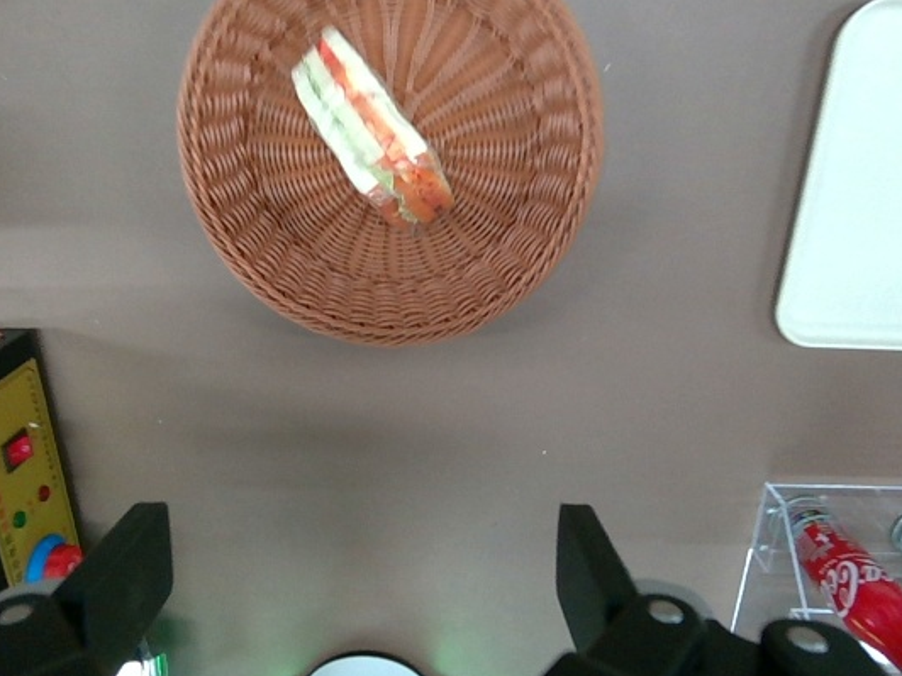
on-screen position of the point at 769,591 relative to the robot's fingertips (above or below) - below
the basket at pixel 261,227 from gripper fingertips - 37.6 cm
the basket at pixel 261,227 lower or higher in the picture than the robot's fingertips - higher
